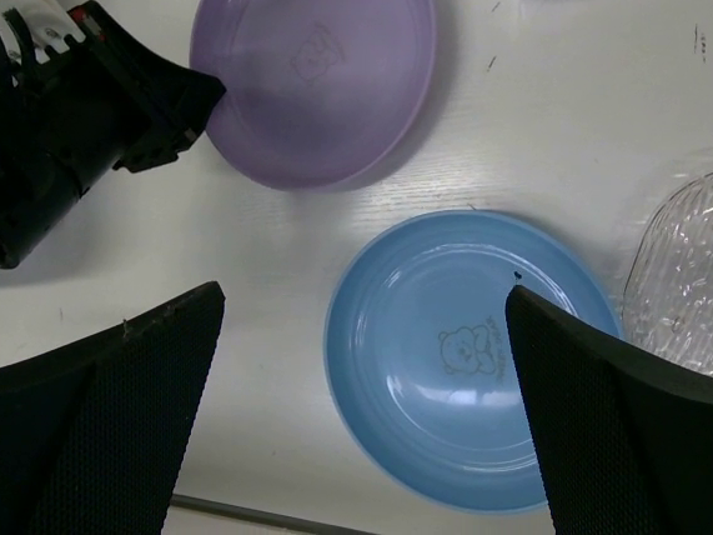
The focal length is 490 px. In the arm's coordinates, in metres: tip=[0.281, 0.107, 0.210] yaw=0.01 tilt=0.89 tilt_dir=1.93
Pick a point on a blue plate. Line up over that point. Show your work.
Blue plate: pixel (416, 346)
Where the gripper would land: (485, 247)
Error right in the image ≈ -0.050 m
Error up in the image ≈ -0.073 m
Image right, in the arm's axes = (cos(yaw), sin(yaw)) = (cos(0.01), sin(0.01)) = (1.000, 0.010)
Image up, in the arm's axes = (-sin(yaw), cos(yaw)) = (-0.010, 1.000)
Move = error right × image right + error up × image up = -0.050 × (1.000, 0.010) + (-0.073) × (-0.010, 1.000) = (-0.049, -0.073) m
New position = tip + move = (0.281, 0.107) + (-0.049, -0.073) = (0.232, 0.034) m
Length of the move = √((-0.049)² + (-0.073)²) = 0.088 m
Lined up already (within 0.02 m)? 0.088 ≥ 0.02, so no
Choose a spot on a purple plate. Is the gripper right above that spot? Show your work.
Purple plate: pixel (314, 29)
Where the gripper would land: (485, 247)
Error right in the image ≈ -0.131 m
Error up in the image ≈ 0.159 m
Image right, in the arm's axes = (cos(yaw), sin(yaw)) = (cos(0.01), sin(0.01)) = (1.000, 0.010)
Image up, in the arm's axes = (-sin(yaw), cos(yaw)) = (-0.010, 1.000)
Move = error right × image right + error up × image up = -0.131 × (1.000, 0.010) + 0.159 × (-0.010, 1.000) = (-0.133, 0.158) m
New position = tip + move = (0.281, 0.107) + (-0.133, 0.158) = (0.148, 0.265) m
Length of the move = √((-0.133)² + 0.158²) = 0.207 m
Lined up (within 0.02 m)? 0.207 ≥ 0.02, so no
